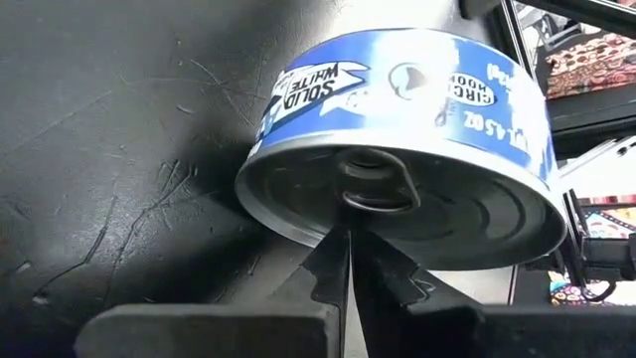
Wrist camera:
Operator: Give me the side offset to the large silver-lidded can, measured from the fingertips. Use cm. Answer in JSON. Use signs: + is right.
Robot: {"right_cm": 0.6}
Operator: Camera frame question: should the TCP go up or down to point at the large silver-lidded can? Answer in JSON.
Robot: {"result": "up"}
